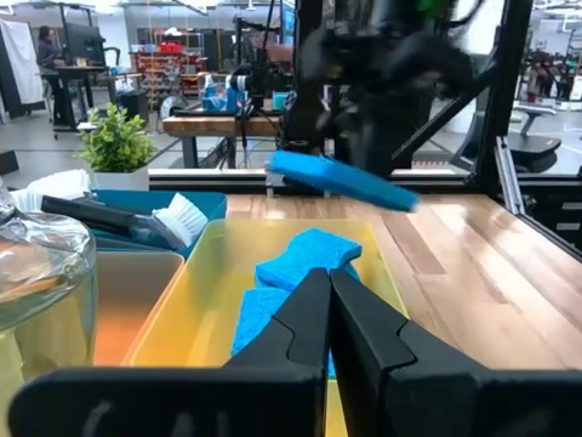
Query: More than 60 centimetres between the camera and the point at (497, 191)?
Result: Yes
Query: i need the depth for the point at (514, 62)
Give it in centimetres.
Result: 70.9 centimetres
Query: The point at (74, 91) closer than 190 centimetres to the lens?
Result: No
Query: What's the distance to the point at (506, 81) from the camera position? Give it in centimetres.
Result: 72.3 centimetres
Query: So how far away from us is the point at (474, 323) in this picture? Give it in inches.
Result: 16.2 inches
